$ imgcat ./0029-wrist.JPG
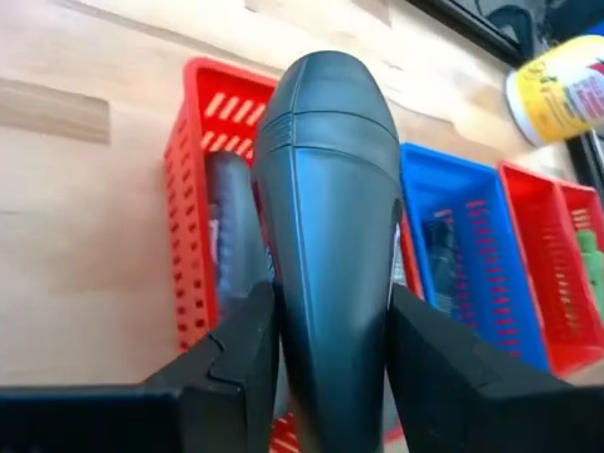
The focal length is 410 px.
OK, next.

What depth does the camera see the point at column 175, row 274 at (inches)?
Approx. 7.1 inches
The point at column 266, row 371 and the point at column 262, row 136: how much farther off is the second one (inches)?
Approx. 0.9 inches
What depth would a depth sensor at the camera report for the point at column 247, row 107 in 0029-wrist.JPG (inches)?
Approx. 7.0 inches
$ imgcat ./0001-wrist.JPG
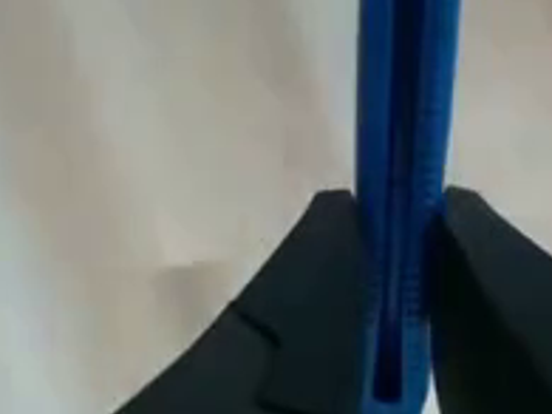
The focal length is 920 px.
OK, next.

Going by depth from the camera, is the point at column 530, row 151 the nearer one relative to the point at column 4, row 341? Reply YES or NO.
YES
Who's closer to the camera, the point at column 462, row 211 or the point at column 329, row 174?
The point at column 462, row 211
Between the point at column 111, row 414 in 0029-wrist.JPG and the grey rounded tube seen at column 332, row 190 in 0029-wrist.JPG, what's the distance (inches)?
Approx. 2.5 inches
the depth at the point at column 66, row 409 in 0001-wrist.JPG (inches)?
Approx. 7.9 inches
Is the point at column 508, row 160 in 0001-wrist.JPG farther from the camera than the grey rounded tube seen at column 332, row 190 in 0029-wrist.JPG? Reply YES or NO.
YES
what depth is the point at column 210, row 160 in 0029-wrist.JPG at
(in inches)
Approx. 6.9 inches
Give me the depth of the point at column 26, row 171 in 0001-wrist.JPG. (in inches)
Approx. 7.1 inches
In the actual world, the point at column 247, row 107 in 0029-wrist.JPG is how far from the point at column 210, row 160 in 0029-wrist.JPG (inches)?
Approx. 1.1 inches
